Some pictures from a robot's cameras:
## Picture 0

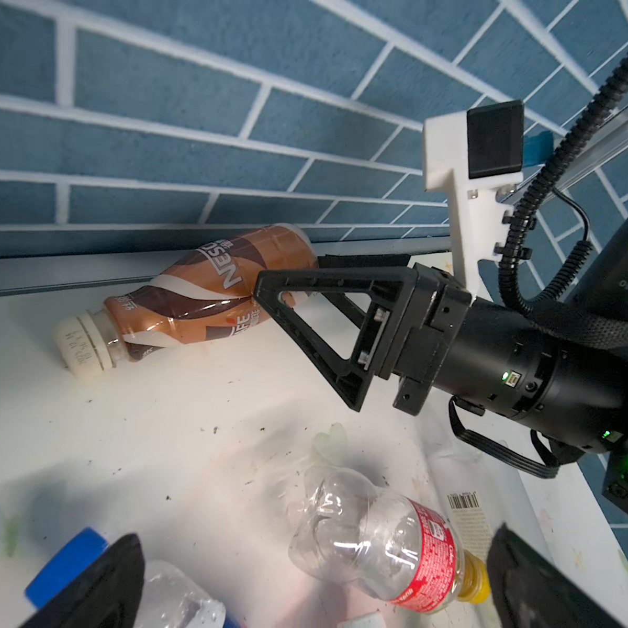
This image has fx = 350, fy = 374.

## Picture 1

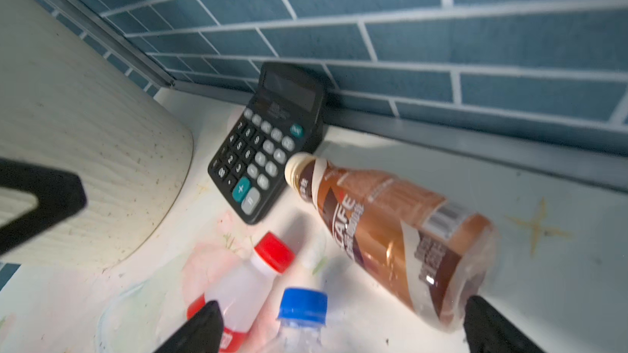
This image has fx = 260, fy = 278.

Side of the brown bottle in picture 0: left.
